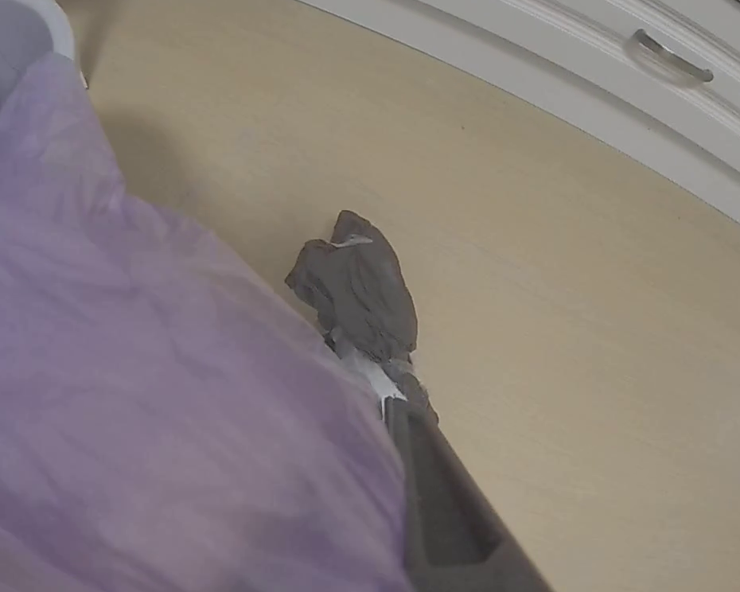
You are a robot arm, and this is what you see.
> Give me the range from the camera to the spot at (177, 153).
A: 18.1 centimetres
B: 39.1 centimetres
C: 8.3 centimetres
B: 39.1 centimetres
> What is the depth value of the spot at (527, 509)?
A: 32.9 centimetres
B: 16.9 centimetres
C: 63.7 centimetres
A: 32.9 centimetres
> the camera and the spot at (703, 492) less than 80 centimetres apart?
A: No
B: Yes
B: Yes
> please estimate depth for the spot at (570, 499)
A: 48.9 centimetres
B: 33.6 centimetres
C: 71.1 centimetres
B: 33.6 centimetres
> The spot at (702, 265) or the spot at (556, 29), which one's closer?
A: the spot at (702, 265)
B: the spot at (556, 29)
B: the spot at (556, 29)
> From the spot at (703, 492), how far is the spot at (570, 499)?
A: 17.3 centimetres
B: 12.1 centimetres
C: 35.7 centimetres
D: 24.9 centimetres
A: 17.3 centimetres
